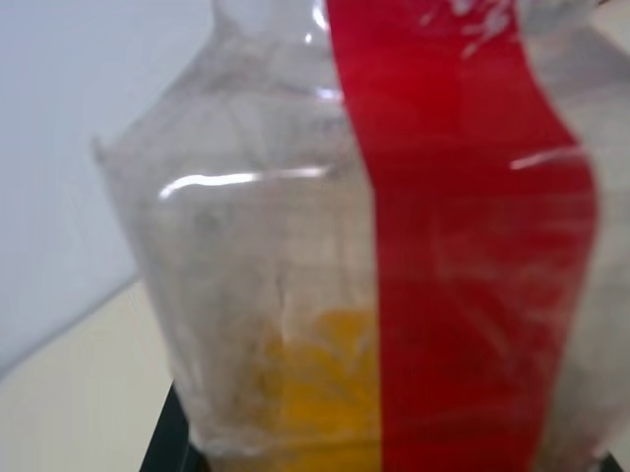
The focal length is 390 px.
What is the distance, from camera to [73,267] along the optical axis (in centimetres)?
47.0

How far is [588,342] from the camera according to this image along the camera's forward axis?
0.162 metres

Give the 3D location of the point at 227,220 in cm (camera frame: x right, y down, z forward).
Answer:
(-4.7, -0.9, 21.0)

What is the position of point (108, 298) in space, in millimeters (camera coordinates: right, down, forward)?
(-267, 79, 500)

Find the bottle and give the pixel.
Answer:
[371, 255]

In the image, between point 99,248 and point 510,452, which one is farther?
point 99,248

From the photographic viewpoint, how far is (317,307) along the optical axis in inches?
7.54

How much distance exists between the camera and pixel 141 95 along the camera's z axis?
0.436m

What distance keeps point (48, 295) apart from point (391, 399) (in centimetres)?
52.6

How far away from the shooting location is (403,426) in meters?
0.056

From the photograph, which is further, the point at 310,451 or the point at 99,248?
the point at 99,248

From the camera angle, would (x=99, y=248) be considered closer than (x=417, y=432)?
No

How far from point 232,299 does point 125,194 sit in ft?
0.327

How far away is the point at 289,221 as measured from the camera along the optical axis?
207mm

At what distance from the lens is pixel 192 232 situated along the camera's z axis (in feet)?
0.696

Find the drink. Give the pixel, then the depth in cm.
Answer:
(315,394), 7.1 cm

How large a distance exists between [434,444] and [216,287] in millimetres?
170

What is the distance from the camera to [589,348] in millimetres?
161
